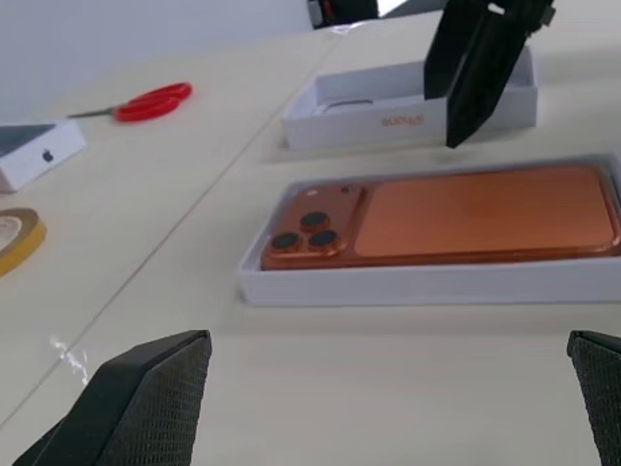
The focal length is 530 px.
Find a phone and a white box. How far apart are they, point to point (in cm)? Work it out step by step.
Phone: pixel (539, 212), depth ~ 23.0 cm
White box: pixel (597, 279), depth ~ 20.6 cm
Difference in the image plane ~ 3.3 cm
Depth difference = 23.0 - 20.6 = 2.4 cm
Straight-line distance = sqrt(difference in the image plane**2 + depth difference**2) = sqrt(3.3**2 + 2.4**2) = 4.1 cm
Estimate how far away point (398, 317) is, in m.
0.23
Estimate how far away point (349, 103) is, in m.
0.44
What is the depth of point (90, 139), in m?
0.54
